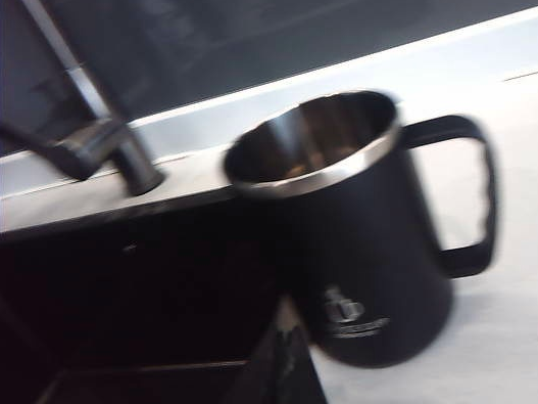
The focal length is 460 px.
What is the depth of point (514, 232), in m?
0.27
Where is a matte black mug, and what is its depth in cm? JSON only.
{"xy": [326, 169], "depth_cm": 16.7}
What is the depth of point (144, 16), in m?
0.50
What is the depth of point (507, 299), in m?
0.23
